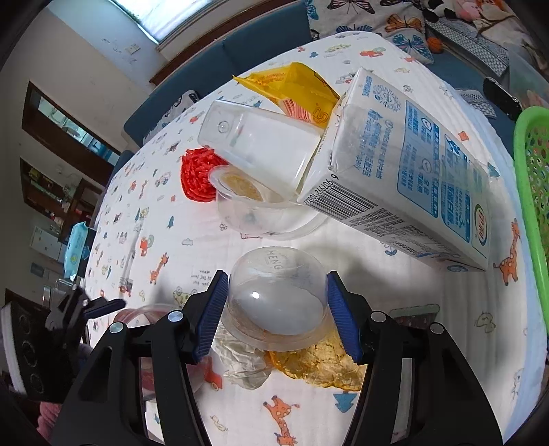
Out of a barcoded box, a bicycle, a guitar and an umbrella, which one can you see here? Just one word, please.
Box
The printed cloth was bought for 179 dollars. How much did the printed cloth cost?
The printed cloth cost 179 dollars.
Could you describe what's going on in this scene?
A black gripper is reaching towards a cluttered surface covered with a white cloth printed with little animals and trees. On it are a white and blue box with a barcode, clear plastic containers, shiny yellow wrappers and some red stringy material. A blue sofa and a window can be seen in the background.
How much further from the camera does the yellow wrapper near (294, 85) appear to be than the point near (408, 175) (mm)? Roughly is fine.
approx. 37 mm
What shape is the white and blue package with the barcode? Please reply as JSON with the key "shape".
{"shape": "rectangular box"}
